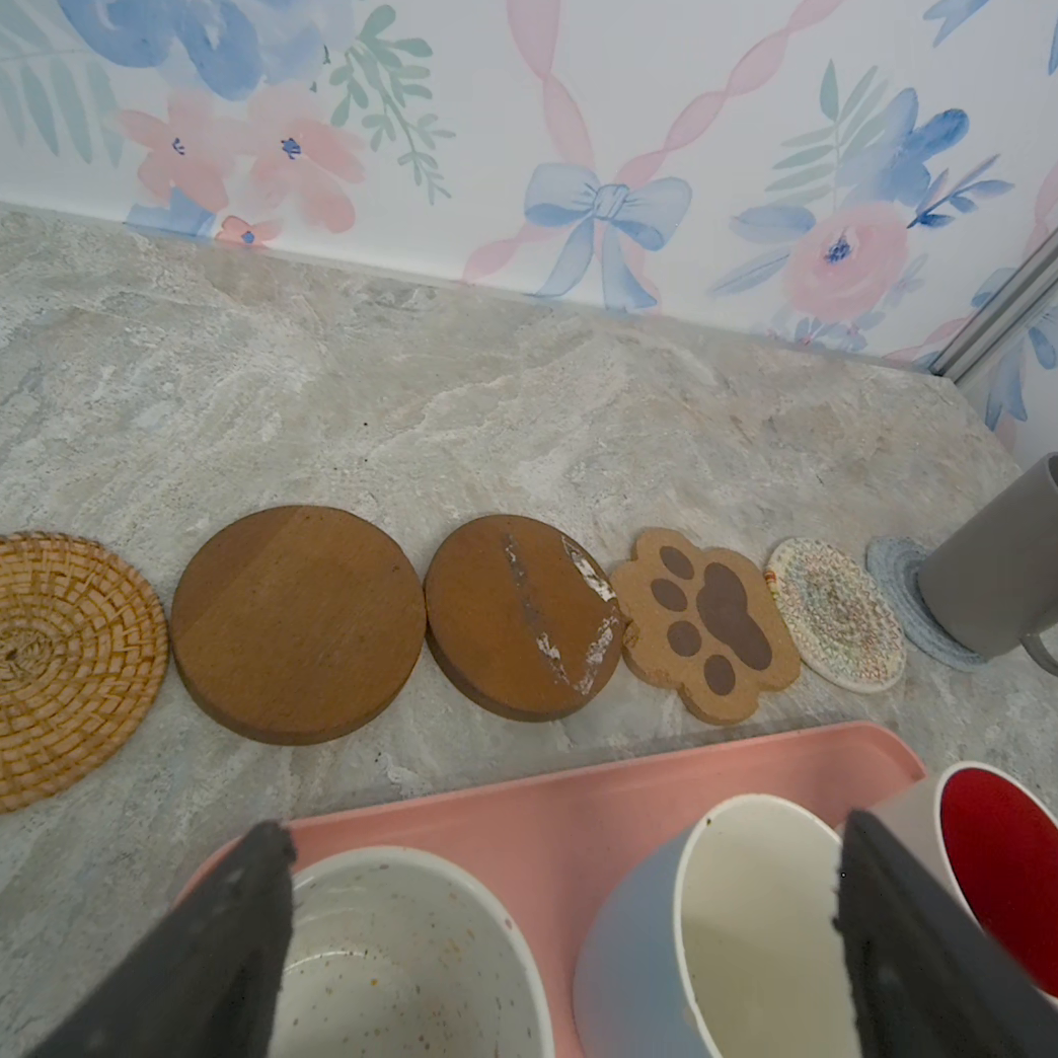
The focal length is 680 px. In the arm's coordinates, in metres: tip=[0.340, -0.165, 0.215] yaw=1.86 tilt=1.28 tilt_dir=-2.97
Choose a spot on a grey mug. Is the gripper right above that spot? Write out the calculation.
Grey mug: at (1008, 558)
Going straight down, the gripper lands at: (337, 1051)
Offset right in the image ≈ 0.357 m
Offset up in the image ≈ 0.234 m
Image right, in the arm's axes = (cos(yaw), sin(yaw)) = (cos(1.86), sin(1.86)) = (-0.285, 0.958)
Image up, in the arm's axes = (-sin(yaw), cos(yaw)) = (-0.958, -0.285)
Move = offset right · image right + offset up · image up = 0.357 · (-0.285, 0.958) + 0.234 · (-0.958, -0.285) = (-0.326, 0.275) m
Target = tip + move = (0.340, -0.165) + (-0.326, 0.275) = (0.014, 0.110) m
Length of the move = √((-0.326)² + 0.275²) = 0.426 m
Lined up (within 0.02 m)? 0.426 ≥ 0.02, so no
